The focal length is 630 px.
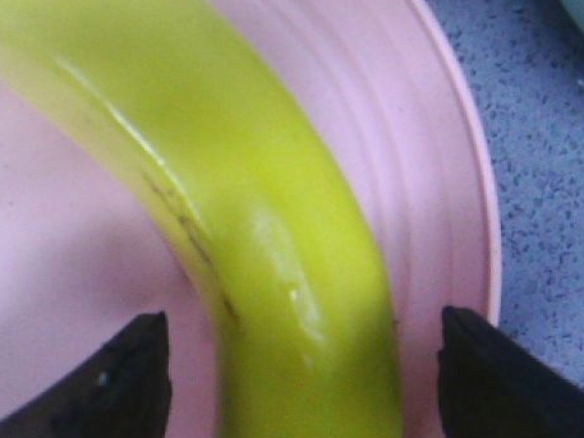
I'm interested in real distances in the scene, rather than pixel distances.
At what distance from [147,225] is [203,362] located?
34 millimetres

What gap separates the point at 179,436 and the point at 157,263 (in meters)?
0.04

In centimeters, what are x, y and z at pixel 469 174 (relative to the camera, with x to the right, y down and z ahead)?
(4.2, -1.0, 14.6)

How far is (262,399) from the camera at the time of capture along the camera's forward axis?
107 mm

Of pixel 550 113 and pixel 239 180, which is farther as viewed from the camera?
pixel 550 113

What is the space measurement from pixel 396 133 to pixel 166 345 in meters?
0.08

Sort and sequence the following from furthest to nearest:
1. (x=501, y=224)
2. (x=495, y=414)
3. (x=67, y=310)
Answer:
(x=501, y=224) > (x=67, y=310) > (x=495, y=414)

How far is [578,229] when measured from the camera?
18.0 cm

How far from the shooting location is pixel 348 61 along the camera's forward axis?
0.15 m

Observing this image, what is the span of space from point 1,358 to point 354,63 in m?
0.10

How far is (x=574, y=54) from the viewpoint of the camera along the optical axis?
187 millimetres

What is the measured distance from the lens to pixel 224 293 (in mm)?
108

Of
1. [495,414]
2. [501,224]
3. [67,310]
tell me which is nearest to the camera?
[495,414]

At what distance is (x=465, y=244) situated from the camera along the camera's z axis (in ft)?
0.48

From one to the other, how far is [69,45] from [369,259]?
0.06 m

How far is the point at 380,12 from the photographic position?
5.85 inches

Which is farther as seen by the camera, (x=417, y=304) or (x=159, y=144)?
(x=417, y=304)

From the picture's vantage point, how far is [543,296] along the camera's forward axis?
0.17 metres

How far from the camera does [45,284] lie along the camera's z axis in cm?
13.9

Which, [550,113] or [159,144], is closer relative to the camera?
[159,144]

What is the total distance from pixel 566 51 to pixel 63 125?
145mm

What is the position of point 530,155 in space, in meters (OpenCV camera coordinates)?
(0.068, -0.018, 0.179)

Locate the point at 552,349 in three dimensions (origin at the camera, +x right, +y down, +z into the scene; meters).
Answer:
(0.071, 0.036, 0.173)
